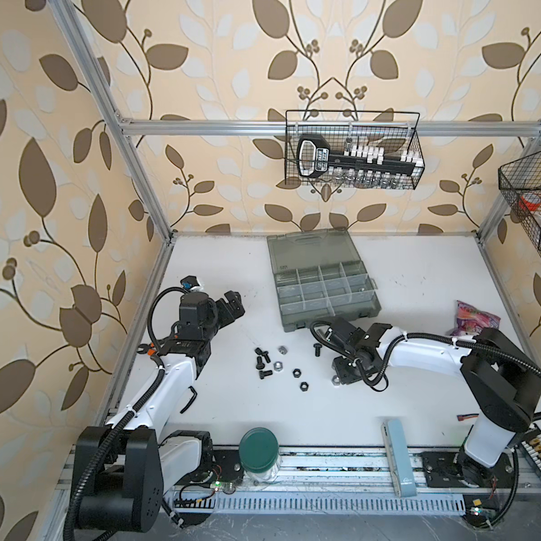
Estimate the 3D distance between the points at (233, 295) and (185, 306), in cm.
16.0
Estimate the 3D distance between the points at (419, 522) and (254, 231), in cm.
97.8
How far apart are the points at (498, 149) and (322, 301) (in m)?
0.703
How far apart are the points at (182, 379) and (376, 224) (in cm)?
88.9
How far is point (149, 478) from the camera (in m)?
0.416
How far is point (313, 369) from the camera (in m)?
0.908
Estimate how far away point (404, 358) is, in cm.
59.2
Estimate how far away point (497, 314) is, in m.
1.016
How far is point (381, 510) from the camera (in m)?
0.711
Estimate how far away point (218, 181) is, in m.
1.084
